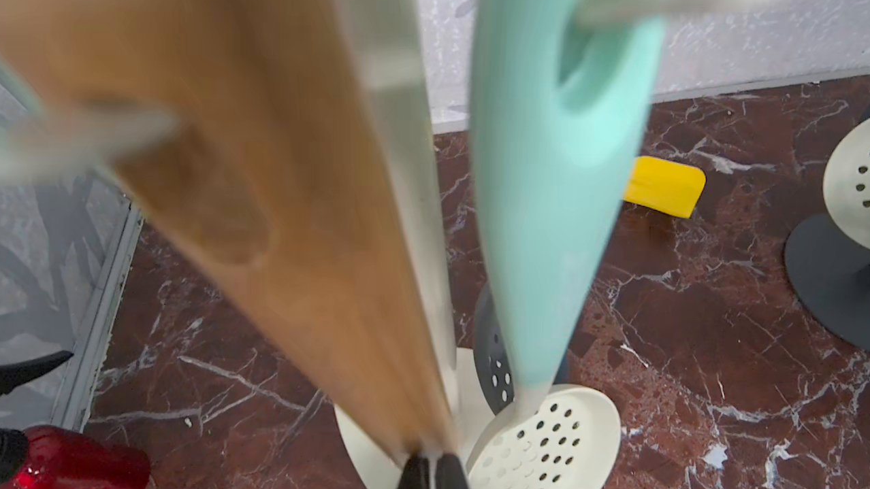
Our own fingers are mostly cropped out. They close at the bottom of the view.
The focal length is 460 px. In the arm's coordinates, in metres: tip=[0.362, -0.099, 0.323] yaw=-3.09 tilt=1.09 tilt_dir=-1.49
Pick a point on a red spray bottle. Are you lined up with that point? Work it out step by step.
Red spray bottle: pixel (71, 470)
Spot straight below the gripper: (439, 480)
Gap right in the picture: about -0.272 m
Gap up in the picture: about 0.039 m
Picture right, in the arm's axes = (cos(yaw), sin(yaw)) = (cos(-3.09), sin(-3.09)) = (-0.999, -0.052)
Picture up, in the arm's axes = (-sin(yaw), cos(yaw)) = (0.052, -0.999)
Move = gap right * picture right + gap up * picture up = -0.272 * (-0.999, -0.052) + 0.039 * (0.052, -0.999) = (0.274, -0.025) m
Goal = tip + move = (0.362, -0.099) + (0.274, -0.025) = (0.636, -0.124) m
Distance to move = sqrt(0.274^2 + (-0.025)^2) = 0.275 m
Lined up (within 0.02 m)? 0.275 >= 0.02, so no
